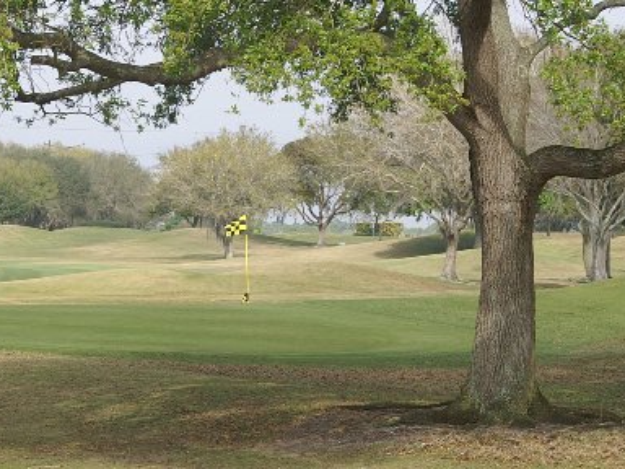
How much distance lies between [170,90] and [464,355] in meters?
11.0

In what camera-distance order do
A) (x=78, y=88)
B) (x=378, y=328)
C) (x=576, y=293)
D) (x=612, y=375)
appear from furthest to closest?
(x=576, y=293) > (x=378, y=328) > (x=612, y=375) > (x=78, y=88)

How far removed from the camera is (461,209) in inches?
2925

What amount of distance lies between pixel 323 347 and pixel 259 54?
17.3 m

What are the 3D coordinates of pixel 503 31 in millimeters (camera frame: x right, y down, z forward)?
(1845, -1967, 14754)

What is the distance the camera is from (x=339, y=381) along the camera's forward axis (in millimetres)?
20630

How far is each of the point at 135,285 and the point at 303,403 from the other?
3710 cm

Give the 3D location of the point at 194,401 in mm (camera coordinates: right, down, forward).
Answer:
(-1378, 1952, 17433)

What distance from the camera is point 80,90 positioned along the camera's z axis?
16.3 meters

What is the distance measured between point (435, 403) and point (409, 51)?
186 inches

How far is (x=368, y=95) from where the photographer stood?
1278 cm

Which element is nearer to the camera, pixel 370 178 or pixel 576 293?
pixel 576 293

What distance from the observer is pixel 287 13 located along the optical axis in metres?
13.8

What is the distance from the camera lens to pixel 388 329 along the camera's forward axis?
34670 mm

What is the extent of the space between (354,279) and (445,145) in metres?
6.57

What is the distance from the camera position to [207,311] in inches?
1494

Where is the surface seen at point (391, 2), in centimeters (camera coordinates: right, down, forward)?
(67, -200, 1299)

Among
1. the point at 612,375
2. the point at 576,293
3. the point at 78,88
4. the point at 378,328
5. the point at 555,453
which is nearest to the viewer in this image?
the point at 555,453

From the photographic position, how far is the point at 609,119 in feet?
50.8

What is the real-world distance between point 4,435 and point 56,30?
4203 millimetres

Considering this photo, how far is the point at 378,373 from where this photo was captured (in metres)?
22.4

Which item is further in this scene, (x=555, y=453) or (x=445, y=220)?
(x=445, y=220)

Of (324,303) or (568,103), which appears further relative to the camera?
(324,303)
